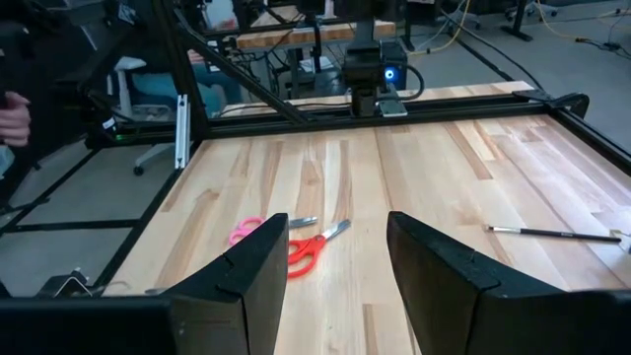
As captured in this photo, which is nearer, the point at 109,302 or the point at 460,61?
the point at 109,302

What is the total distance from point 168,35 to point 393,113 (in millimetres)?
457

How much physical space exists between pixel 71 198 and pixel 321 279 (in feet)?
7.780

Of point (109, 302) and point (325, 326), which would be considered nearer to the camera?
point (109, 302)

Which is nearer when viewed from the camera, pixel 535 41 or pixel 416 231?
pixel 416 231

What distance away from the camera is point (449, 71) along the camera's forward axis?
3142mm

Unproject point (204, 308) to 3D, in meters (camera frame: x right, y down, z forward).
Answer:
(-0.015, 0.018, 0.044)

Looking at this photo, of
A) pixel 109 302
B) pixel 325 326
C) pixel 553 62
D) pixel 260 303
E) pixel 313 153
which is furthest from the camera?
pixel 553 62

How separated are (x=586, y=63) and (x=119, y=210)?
4.110 m

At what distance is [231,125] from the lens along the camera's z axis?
0.721 metres

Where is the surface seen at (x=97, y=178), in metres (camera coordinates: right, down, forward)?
(-1.559, 0.023, 2.289)

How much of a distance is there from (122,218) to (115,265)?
1.695 meters

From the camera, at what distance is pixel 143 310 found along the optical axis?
35 millimetres

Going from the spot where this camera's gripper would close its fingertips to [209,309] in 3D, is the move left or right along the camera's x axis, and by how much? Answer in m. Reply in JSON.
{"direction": "left", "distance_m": 0.025}

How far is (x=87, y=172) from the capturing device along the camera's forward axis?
2.386m

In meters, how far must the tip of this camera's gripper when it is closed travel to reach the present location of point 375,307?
0.270

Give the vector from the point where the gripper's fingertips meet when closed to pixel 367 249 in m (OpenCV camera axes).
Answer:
(0.057, 0.076, 0.300)

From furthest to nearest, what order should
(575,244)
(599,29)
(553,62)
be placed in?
(599,29), (553,62), (575,244)

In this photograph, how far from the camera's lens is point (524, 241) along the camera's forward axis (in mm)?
392

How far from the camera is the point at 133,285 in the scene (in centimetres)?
40.2

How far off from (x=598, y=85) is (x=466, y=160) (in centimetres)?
302.3

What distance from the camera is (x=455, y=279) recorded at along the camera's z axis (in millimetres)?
70

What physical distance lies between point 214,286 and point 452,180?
499mm

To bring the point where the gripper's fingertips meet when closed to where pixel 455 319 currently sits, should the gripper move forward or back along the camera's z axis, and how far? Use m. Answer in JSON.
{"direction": "back", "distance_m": 0.038}

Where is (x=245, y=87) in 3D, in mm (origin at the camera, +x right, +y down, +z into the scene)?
(-135, -176, 639)

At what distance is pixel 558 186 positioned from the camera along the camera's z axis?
463 mm

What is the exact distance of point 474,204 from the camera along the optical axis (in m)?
0.452
